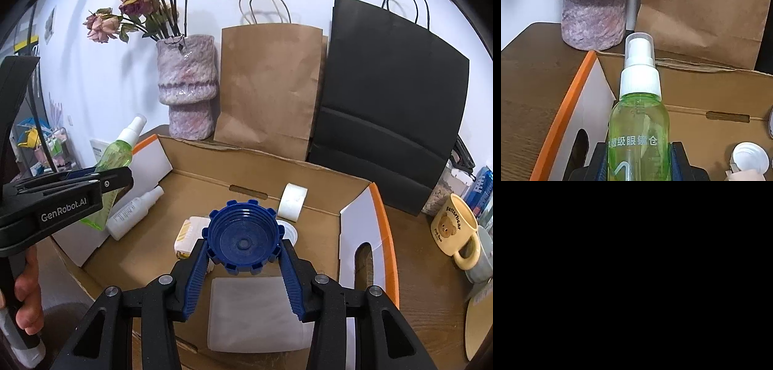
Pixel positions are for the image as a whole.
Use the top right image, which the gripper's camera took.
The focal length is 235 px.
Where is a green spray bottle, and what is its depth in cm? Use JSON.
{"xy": [639, 173], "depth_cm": 9.6}
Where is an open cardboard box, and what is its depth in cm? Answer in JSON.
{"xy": [720, 90], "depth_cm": 24.5}
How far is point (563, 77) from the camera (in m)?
0.306
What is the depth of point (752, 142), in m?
0.239
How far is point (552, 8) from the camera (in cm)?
43.3
